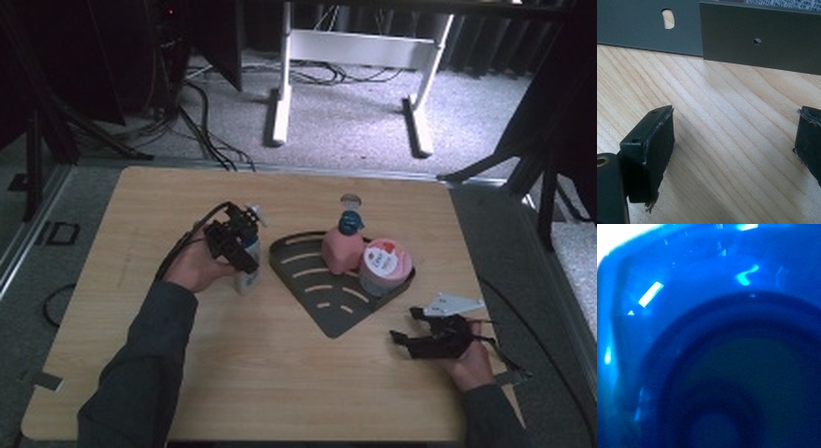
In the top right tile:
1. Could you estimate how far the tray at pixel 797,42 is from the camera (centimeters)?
11.1 cm.
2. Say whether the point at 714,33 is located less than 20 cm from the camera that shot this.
Yes.
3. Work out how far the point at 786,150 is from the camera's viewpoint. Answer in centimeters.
10.4 cm.
